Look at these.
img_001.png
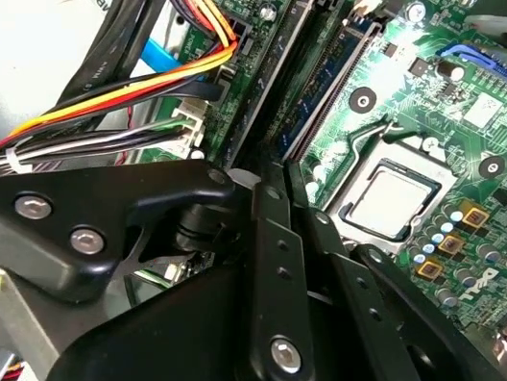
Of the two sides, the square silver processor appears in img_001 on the right.
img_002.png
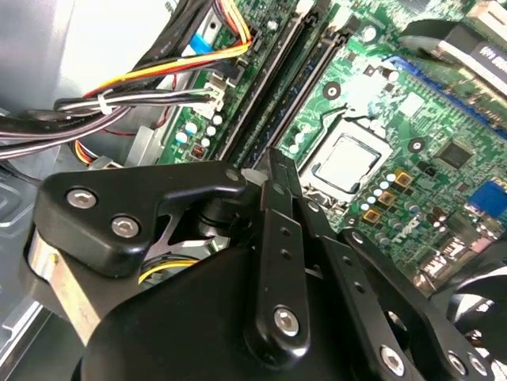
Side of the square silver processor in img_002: right.
